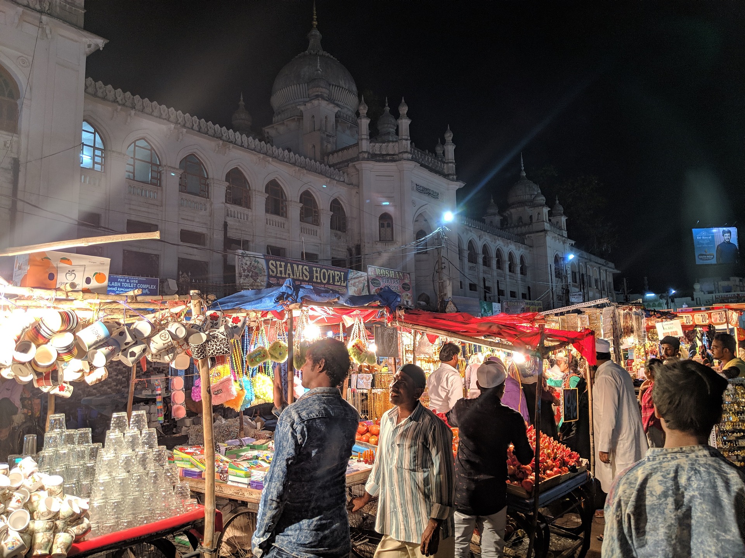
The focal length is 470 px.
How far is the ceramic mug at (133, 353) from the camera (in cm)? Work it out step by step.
Edge pixels: (121, 361), (147, 345)
Real size: about 25.6 cm
Size in pixels = sqrt((147 - 121)^2 + (361 - 345)^2) = 31 px
Depth = focal length * real size / size in pixels = 470 * 25.6 / 31 = 388.1 cm
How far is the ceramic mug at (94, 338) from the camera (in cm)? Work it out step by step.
Edge pixels: (77, 344), (107, 327)
Real size: about 26.1 cm
Size in pixels = sqrt((107 - 77)^2 + (344 - 327)^2) = 34 px
Depth = focal length * real size / size in pixels = 470 * 26.1 / 34 = 360.8 cm
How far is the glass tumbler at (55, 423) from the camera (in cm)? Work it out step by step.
Edge pixels: (45, 426), (66, 426)
Real size: about 15.4 cm
Size in pixels = 66 - 45 = 21 px
Depth = focal length * real size / size in pixels = 470 * 15.4 / 21 = 344.7 cm
